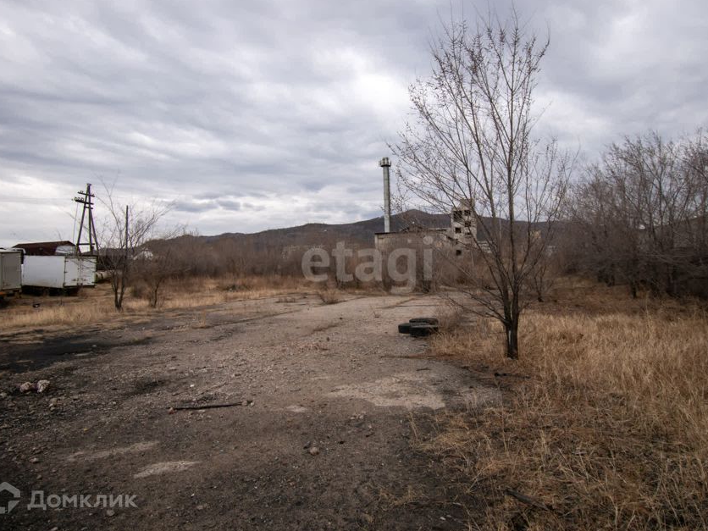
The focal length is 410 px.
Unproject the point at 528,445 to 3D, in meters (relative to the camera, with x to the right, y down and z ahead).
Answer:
(1.34, 1.38, 3.07)

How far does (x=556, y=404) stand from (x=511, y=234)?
2.42m

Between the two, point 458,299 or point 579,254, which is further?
point 579,254

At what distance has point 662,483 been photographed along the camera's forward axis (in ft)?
7.87

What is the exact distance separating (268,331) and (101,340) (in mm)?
3493

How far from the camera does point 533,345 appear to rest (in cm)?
638

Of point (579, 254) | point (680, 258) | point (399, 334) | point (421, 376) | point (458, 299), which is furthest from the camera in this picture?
point (579, 254)

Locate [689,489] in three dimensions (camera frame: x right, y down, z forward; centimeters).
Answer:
(196, 131, 230)

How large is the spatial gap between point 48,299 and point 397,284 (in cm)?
1757

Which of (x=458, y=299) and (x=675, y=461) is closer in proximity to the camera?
(x=675, y=461)

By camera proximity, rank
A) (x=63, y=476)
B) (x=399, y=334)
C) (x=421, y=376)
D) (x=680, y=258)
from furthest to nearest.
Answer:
1. (x=680, y=258)
2. (x=399, y=334)
3. (x=421, y=376)
4. (x=63, y=476)

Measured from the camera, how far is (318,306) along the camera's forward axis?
15.7 meters

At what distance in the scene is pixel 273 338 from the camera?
8.67 m

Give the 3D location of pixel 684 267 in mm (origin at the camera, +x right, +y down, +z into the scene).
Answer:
(8415, 46, 10027)

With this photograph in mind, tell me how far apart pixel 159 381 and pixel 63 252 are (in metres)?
24.9

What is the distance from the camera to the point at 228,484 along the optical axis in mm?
2794

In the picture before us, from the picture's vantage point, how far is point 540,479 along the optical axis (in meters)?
2.55

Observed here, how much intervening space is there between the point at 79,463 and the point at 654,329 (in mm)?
8335

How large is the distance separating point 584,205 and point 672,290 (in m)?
4.76

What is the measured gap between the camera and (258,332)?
9.56 m

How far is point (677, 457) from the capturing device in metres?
2.70

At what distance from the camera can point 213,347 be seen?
7.82m

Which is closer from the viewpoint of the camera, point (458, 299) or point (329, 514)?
point (329, 514)
